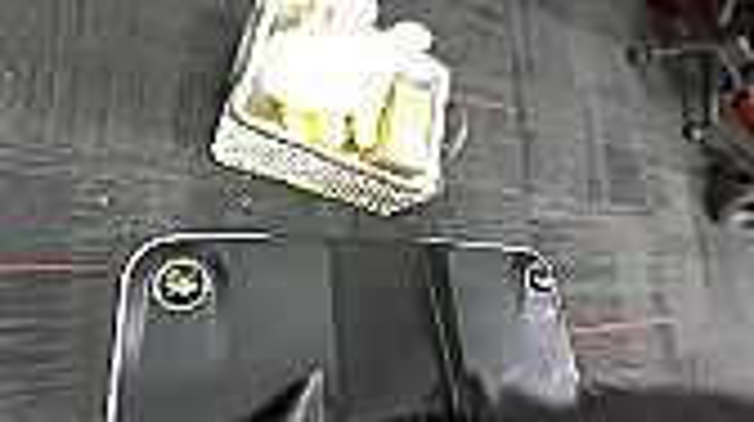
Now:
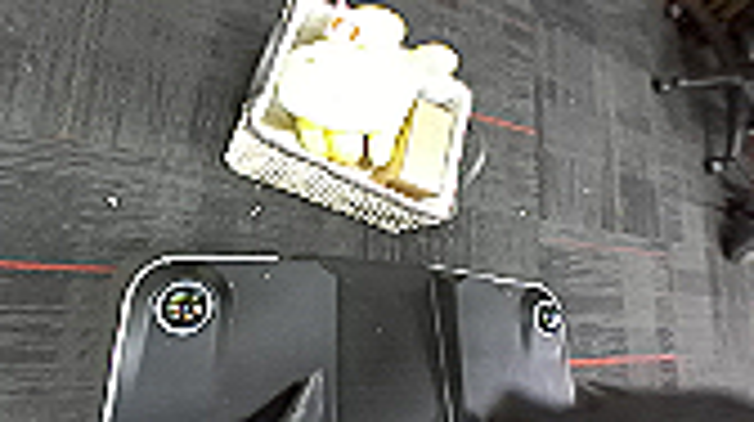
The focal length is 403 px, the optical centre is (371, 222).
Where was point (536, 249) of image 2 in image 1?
[526, 223]
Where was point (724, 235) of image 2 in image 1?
[709, 199]
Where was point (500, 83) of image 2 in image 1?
[477, 63]
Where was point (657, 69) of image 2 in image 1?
[630, 41]
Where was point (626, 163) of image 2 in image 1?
[607, 135]
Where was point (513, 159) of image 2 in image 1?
[497, 136]
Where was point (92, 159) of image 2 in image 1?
[79, 160]
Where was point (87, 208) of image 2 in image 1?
[79, 208]
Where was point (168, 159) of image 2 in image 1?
[155, 155]
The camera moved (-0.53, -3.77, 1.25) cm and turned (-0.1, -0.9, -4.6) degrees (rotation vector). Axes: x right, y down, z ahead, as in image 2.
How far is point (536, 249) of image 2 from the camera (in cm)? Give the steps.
Same point in image 1: (526, 223)
Lens distortion: small
With the camera's turn undone = (526, 223) rotated by (0.1, 0.9, 4.6) degrees = (533, 235)
Disparity in y = 235 - 249 = -14 px
Pixels from centre = 235 - 222 = 13 px
Depth = (focal length * move down - pixels from centre * move ahead) / disparity = (403 * (-3.77) - 13 * 1.25) / (-14) = (-1519.31 - 16.25) / (-14) = -1535.56 / (-14) = 109.7 cm
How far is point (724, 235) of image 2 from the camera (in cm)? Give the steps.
Same point in image 1: (709, 199)
Lens distortion: small
With the camera's turn undone = (709, 199) rotated by (0.1, 0.9, 4.6) degrees = (721, 226)
Disparity in y = 226 - 235 = -9 px, too small to triangulate
Estimated depth: about 162.9 cm
